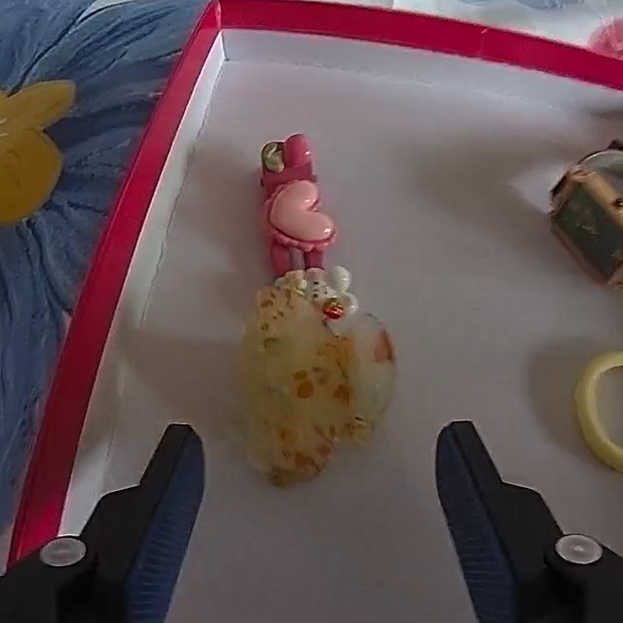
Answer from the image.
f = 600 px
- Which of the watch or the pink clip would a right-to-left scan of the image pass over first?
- The watch.
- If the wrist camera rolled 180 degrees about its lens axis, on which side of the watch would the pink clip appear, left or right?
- Right.
